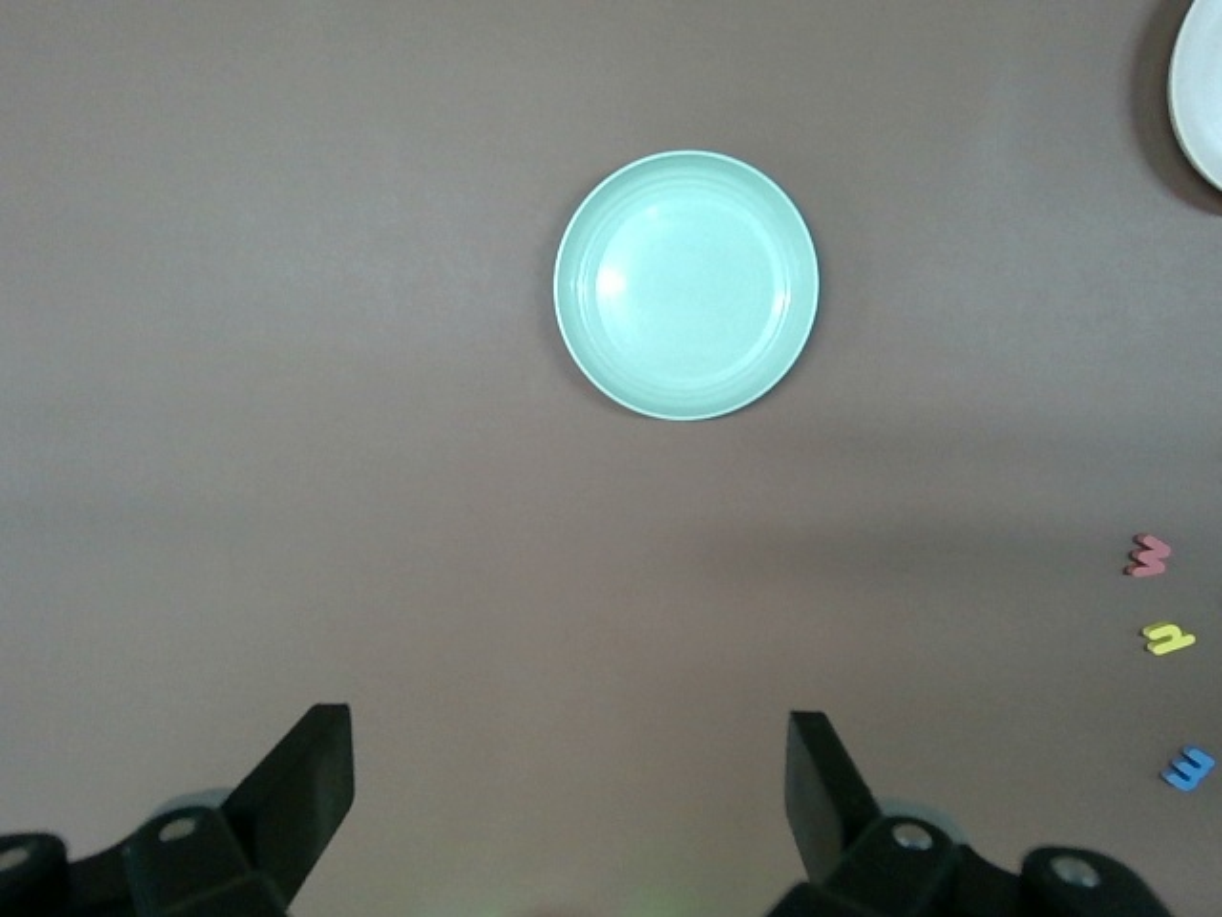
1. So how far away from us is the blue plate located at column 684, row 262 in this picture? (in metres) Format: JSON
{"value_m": 0.573}
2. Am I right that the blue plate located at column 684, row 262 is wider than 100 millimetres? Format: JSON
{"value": true}
